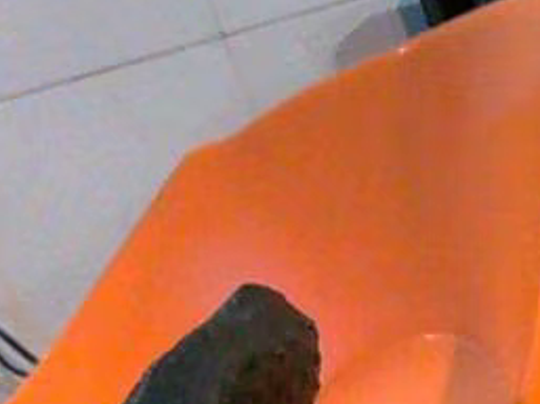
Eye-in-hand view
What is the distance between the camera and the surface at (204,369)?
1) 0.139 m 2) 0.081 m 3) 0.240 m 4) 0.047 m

2

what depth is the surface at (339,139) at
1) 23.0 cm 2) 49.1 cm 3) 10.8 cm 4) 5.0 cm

1

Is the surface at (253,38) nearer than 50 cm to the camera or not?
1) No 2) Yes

1

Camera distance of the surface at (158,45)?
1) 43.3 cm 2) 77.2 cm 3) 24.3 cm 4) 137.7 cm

2

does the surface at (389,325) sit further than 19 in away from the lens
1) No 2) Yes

1

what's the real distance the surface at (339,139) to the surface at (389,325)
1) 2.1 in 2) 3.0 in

1

